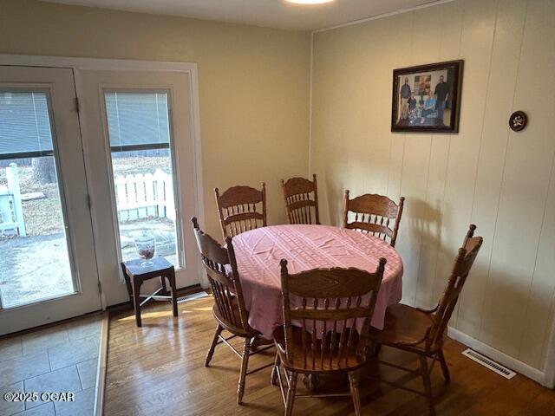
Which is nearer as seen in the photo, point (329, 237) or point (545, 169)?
point (545, 169)

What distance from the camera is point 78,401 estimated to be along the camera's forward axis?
7.23ft

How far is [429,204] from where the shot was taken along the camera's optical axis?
9.37 ft

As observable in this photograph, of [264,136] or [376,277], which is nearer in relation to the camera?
[376,277]

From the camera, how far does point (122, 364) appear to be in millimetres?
2529

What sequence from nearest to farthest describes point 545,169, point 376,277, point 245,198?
point 376,277
point 545,169
point 245,198

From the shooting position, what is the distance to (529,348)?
7.86ft

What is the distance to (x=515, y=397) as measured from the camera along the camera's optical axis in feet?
7.36

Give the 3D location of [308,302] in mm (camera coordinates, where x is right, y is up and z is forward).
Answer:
(155, -474, 1931)

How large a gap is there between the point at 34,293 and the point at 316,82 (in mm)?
3016

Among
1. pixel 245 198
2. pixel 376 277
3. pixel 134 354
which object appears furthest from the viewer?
pixel 245 198

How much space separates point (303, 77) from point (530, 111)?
2.09 m

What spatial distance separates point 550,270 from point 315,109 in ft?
7.88

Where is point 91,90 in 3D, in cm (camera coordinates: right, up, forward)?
(-136, 86, 281)

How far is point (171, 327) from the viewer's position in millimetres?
2979

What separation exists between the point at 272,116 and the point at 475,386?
2671 mm

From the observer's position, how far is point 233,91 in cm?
339

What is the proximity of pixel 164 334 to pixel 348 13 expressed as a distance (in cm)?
282

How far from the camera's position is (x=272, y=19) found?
314cm

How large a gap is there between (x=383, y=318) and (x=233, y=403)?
0.99 metres

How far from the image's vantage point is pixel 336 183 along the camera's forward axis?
3.68m

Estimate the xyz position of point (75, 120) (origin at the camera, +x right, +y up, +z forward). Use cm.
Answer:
(-146, 63, 278)

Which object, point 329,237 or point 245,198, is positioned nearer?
point 329,237
